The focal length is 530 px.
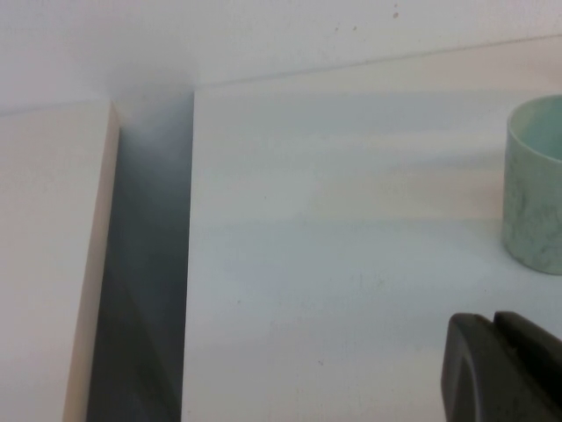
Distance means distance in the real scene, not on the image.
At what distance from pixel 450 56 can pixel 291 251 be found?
310 mm

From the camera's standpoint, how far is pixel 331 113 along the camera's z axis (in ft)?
1.557

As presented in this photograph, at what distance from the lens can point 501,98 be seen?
0.467 metres

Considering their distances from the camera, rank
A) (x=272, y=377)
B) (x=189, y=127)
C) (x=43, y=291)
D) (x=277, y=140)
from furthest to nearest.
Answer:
(x=189, y=127) > (x=277, y=140) > (x=43, y=291) > (x=272, y=377)

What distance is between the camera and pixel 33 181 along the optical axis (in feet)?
1.472

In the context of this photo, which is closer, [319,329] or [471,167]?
[319,329]

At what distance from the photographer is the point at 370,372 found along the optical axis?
0.906 feet

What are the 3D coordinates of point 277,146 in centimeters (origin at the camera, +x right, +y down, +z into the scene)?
(0.0, -6.0, 44.4)

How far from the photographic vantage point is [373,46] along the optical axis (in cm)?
55.3

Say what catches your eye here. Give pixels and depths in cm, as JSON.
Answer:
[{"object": "pale green cup", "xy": [536, 198], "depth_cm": 29.5}]

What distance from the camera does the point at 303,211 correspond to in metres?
0.378

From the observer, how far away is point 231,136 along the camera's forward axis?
0.460 meters

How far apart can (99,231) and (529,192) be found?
0.978 feet

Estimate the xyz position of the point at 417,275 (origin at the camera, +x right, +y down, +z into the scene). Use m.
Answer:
(0.085, 0.035, 0.323)

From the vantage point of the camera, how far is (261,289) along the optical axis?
1.069 ft

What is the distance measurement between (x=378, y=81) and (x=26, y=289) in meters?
0.355

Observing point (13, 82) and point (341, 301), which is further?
point (13, 82)

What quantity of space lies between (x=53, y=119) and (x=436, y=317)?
0.415 meters
